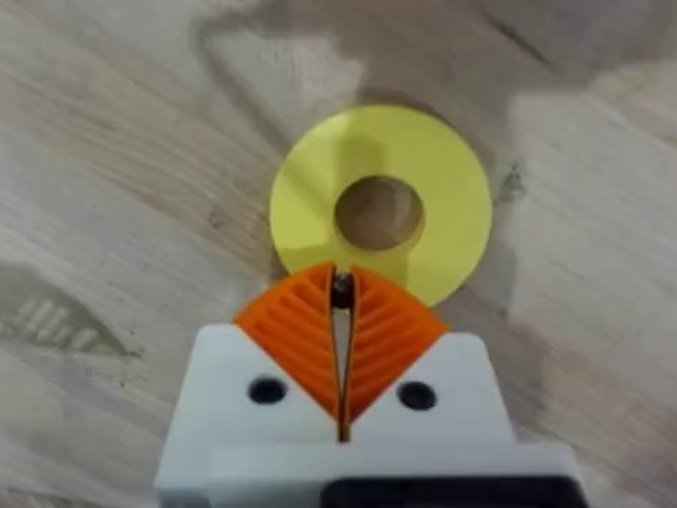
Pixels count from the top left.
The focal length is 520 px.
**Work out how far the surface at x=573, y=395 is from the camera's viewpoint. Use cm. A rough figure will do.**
25 centimetres

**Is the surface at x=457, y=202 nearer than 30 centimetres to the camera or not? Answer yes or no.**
yes

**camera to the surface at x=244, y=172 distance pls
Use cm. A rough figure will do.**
22 centimetres

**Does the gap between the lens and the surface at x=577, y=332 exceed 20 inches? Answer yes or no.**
no

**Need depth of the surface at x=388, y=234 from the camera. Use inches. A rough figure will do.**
9 inches

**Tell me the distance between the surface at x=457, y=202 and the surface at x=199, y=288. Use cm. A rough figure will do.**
12 centimetres

